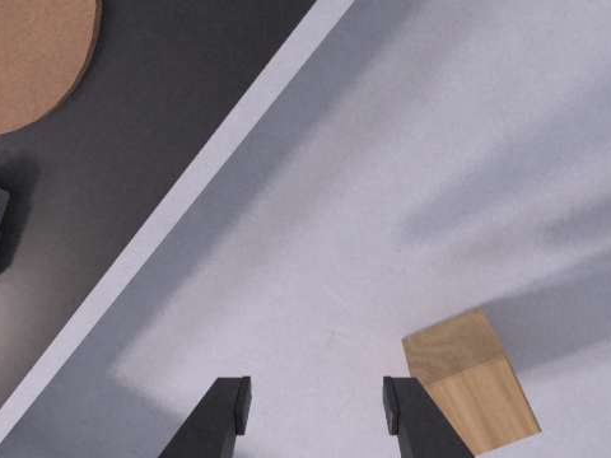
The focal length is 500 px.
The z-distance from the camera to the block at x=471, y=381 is 6 inches.
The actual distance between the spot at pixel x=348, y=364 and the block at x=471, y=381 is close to 2 inches.
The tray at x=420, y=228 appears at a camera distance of 6 inches.
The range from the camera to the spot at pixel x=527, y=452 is 8 inches.
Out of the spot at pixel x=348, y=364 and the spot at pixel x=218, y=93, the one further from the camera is the spot at pixel x=348, y=364.
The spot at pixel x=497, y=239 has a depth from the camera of 6 inches.
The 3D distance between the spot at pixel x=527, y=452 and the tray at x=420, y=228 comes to 4 inches.
